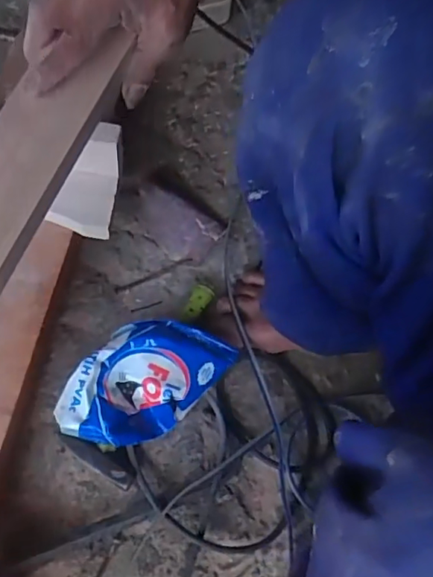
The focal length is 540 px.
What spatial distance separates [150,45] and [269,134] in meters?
0.181

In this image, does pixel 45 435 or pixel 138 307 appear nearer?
pixel 45 435

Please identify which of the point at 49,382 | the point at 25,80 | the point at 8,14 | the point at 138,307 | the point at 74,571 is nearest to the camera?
the point at 25,80

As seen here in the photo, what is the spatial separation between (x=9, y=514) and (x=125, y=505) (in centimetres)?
11.7

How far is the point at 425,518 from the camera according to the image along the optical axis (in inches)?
6.33

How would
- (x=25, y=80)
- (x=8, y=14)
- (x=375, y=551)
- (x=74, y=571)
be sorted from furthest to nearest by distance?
1. (x=8, y=14)
2. (x=74, y=571)
3. (x=25, y=80)
4. (x=375, y=551)

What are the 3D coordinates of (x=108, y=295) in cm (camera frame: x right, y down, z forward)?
(-13.0, 1.0, 61.8)

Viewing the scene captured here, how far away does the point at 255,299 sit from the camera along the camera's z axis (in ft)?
2.001

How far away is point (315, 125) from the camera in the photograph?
0.836ft

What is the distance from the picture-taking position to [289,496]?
554 millimetres

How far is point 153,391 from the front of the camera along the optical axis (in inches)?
21.26

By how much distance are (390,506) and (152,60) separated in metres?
0.357

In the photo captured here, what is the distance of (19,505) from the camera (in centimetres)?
50.9

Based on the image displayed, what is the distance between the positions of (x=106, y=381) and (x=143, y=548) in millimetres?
169

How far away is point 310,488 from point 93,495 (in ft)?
0.727

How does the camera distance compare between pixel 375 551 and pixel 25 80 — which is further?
pixel 25 80

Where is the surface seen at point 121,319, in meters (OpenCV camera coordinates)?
(-0.114, 0.037, 0.613)

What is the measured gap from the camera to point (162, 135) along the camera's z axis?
727 mm

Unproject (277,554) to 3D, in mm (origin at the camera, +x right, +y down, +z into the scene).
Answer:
(57, 265, 532)

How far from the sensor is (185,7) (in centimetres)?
39.3

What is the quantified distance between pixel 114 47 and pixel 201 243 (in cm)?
28.3

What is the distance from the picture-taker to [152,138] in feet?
2.354

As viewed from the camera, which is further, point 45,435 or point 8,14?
point 8,14
